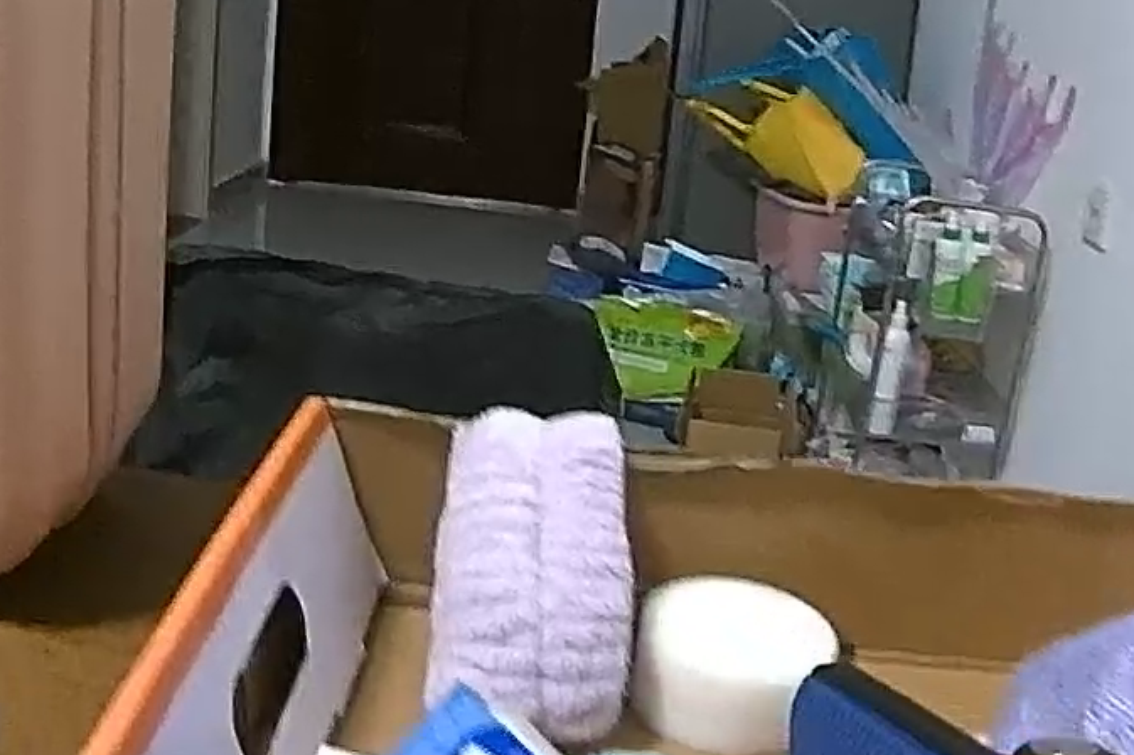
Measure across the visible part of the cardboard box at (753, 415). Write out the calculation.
Actual size ≈ 19.5 cm
Edges: (687, 409), (801, 420)
Apparent size = √((801 − 687)² + (420 − 409)²) = 115 px
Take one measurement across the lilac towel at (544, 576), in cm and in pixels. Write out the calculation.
Actual size ≈ 5.5 cm
Edges: (433, 569), (632, 583)
Apparent size = √((632 − 433)² + (583 − 569)²) = 199 px
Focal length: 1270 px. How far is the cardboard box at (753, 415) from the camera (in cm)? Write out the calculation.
Distance from the camera = focal length × actual size / apparent size = 1270 × 19.5 / 115 = 215.3 cm
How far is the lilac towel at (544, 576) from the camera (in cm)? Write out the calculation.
Distance from the camera = focal length × actual size / apparent size = 1270 × 5.5 / 199 = 35.1 cm
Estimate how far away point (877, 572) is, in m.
0.392
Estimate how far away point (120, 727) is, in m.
0.228
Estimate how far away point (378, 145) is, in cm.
474.8
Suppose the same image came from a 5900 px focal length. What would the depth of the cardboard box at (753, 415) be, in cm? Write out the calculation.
Distance from the camera = focal length × actual size / apparent size = 5900 × 19.5 / 115 = 1000.4 cm
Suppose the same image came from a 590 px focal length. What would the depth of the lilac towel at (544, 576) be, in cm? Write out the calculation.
Distance from the camera = focal length × actual size / apparent size = 590 × 5.5 / 199 = 16.3 cm
